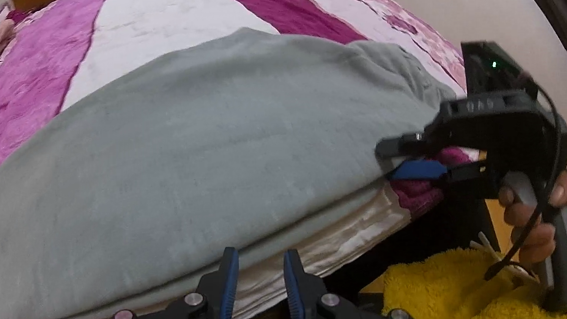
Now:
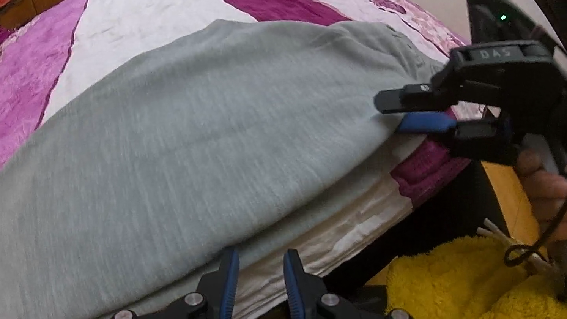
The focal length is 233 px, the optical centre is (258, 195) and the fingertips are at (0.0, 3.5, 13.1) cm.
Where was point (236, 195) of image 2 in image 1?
[261, 195]
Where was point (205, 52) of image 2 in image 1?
[233, 58]
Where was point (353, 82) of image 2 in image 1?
[366, 100]
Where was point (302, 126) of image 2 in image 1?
[320, 137]
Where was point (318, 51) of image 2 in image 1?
[335, 68]
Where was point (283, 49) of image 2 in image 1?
[303, 62]
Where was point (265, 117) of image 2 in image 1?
[288, 125]
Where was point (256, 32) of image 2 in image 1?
[280, 44]
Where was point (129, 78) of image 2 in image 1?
[159, 75]
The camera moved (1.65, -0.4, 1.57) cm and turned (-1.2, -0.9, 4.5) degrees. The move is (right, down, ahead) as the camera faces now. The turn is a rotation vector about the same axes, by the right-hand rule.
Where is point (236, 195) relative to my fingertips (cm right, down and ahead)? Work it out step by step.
In image 1: (261, 195)
Lens distortion: small
Without the rotation = (261, 195) rotated by (1.2, 0.9, -4.5) degrees = (264, 190)
Parallax in x = 264 - 236 = 28 px
Pixels from centre = 264 - 258 = 6 px
Depth = (focal length * move right - pixels from centre * move ahead) / parallax = (233 * 1.65 - 6 * 1.57) / 28 = (384.45 - 9.42) / 28 = 375.03 / 28 = 13.4 cm
Right of the camera = (x - centre x) * depth / focal length = (236 - 258) * 13.4 / 233 = -1.3 cm
Down from the camera = (y - centre y) * depth / focal length = (195 - 195) * 13.4 / 233 = 0.0 cm
Offset = (right, down, depth) - fingertips = (-1.3, 0.0, 13.4) - (0.0, 3.5, 13.1) = (-1.3, -3.5, 0.3) cm
Between the fingers? no
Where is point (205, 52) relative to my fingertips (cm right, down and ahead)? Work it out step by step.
In image 1: (233, 58)
Lens distortion: too large to triangulate
Estimated depth: about 17.6 cm
Right of the camera: about -4.7 cm
Down from the camera: about -12.8 cm
Offset = (right, down, depth) - fingertips = (-4.7, -12.8, 17.6) - (0.0, 3.5, 13.1) = (-4.7, -16.3, 4.5) cm
Between the fingers? no
